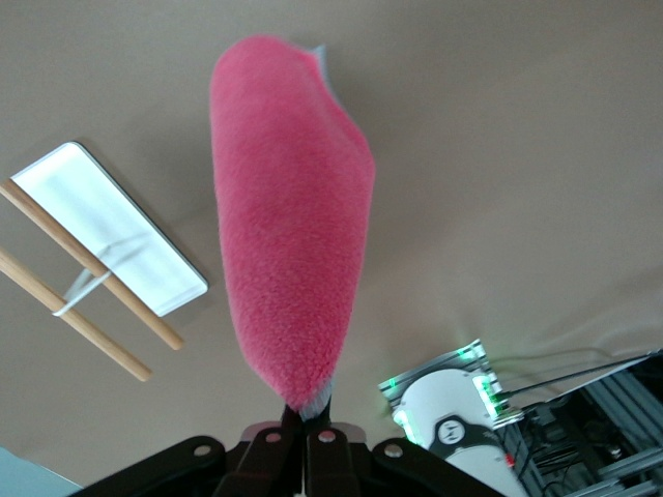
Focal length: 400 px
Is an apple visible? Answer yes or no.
No.
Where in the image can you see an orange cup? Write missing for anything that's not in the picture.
missing
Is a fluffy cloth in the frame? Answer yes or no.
Yes.
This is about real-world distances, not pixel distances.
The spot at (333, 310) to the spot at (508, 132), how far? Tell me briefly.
Looks like 46.5 cm.
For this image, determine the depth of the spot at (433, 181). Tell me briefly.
Roughly 53.0 cm.
